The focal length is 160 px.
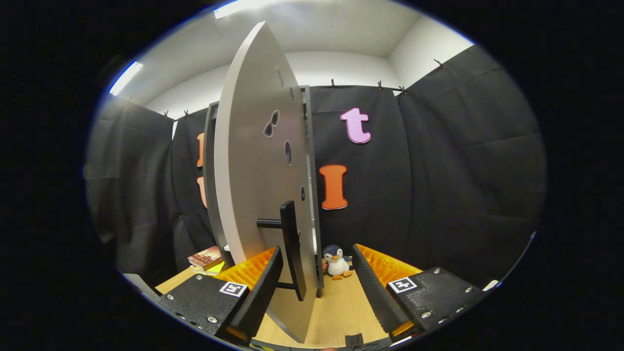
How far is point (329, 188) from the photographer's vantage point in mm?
976

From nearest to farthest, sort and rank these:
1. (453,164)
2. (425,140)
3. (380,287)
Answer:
(380,287) < (453,164) < (425,140)

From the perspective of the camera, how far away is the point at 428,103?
2.397 feet

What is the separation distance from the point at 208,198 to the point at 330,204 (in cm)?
70.4

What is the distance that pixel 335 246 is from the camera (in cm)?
70.7

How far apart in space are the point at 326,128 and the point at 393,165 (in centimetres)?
52.1

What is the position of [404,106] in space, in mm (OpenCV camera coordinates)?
(666, -659, 946)

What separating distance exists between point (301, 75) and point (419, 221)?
156.0 centimetres

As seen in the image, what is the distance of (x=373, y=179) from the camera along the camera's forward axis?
0.982 m

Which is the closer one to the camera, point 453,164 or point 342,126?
point 453,164

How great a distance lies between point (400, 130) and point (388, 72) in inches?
31.36

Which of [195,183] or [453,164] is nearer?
[453,164]

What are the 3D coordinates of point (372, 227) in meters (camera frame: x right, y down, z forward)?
(0.373, 0.356, 0.992)

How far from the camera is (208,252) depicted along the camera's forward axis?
697 mm

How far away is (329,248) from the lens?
0.694 metres

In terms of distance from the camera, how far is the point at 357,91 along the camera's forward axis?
960 millimetres

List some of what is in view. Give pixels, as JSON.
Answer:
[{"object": "open cabinet door", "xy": [258, 161]}]

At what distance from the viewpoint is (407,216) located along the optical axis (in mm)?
982
